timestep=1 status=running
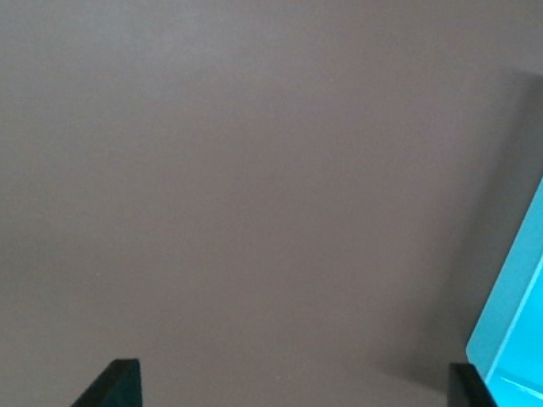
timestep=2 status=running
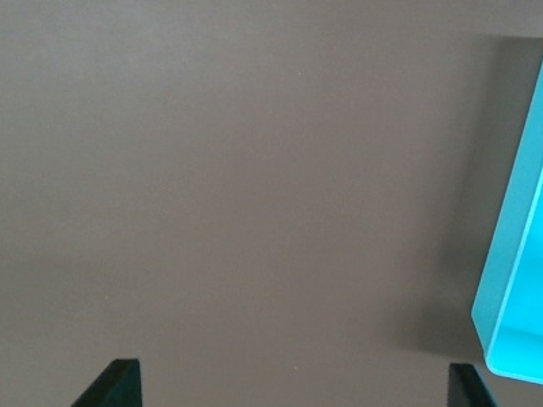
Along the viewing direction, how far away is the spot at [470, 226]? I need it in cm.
Its depth is about 52.6 cm.
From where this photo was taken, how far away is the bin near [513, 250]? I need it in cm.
Estimated at 43.6 cm.
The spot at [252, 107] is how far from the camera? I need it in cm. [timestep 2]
Close to 53.7 cm.
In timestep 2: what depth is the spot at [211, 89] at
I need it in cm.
I'd estimate 54.0 cm.
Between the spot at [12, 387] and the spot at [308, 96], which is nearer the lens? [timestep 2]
That's the spot at [308, 96].
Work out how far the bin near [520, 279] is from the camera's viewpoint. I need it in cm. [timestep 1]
I'd estimate 43.8 cm.
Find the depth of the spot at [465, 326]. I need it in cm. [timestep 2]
About 54.3 cm.
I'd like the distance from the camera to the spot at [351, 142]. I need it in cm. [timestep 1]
Around 52.3 cm.
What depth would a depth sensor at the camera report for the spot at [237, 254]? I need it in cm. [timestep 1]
That's 55.1 cm.
